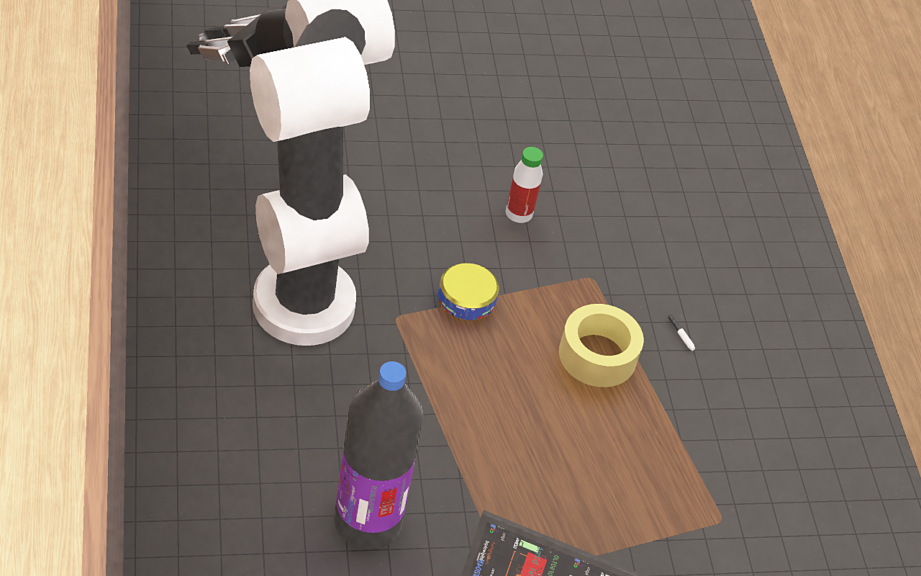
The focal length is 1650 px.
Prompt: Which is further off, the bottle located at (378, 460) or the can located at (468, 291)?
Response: can

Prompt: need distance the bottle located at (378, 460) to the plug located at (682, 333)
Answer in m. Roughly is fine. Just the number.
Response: 0.6

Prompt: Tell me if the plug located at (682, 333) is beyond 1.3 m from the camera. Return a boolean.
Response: True

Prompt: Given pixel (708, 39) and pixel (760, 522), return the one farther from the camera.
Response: pixel (708, 39)

